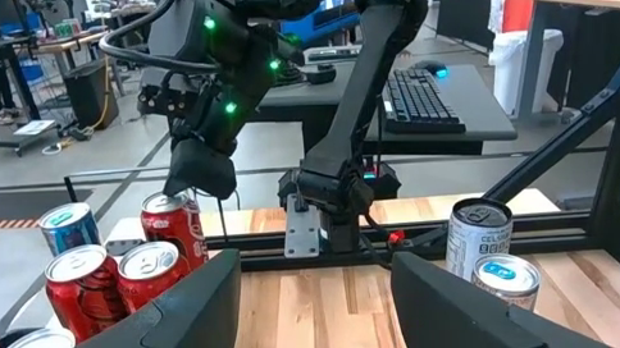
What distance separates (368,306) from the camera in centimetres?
52.3

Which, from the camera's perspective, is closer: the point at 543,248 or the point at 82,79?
the point at 543,248

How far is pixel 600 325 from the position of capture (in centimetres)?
47.6

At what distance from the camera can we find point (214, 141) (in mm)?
416

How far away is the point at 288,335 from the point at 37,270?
211.0 centimetres

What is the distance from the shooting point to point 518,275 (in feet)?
1.191

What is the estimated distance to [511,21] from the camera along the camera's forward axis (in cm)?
347.1

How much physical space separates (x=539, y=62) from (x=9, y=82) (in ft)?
15.497

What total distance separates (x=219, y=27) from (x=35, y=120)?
4594 mm

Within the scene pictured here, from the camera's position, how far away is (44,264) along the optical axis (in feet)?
6.813

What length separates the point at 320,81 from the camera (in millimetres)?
1002

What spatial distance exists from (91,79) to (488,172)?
3598mm

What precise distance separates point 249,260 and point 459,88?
0.803 meters

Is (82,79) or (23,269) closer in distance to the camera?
(23,269)

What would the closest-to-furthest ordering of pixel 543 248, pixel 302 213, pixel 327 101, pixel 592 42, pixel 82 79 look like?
pixel 543 248, pixel 302 213, pixel 327 101, pixel 592 42, pixel 82 79

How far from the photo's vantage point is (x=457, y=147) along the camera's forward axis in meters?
0.879

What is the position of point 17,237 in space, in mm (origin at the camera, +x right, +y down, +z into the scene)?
(-1758, 379, 2333)

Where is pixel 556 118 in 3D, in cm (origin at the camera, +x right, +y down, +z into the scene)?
(191.8, -43.0, 340.3)

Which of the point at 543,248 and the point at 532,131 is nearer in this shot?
the point at 543,248

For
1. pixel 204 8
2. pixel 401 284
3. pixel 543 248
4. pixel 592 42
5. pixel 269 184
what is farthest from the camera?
pixel 592 42

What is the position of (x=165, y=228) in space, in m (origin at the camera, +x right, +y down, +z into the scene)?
(-0.156, 0.059, 0.436)

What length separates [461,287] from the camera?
0.084m

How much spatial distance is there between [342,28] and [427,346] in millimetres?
1053
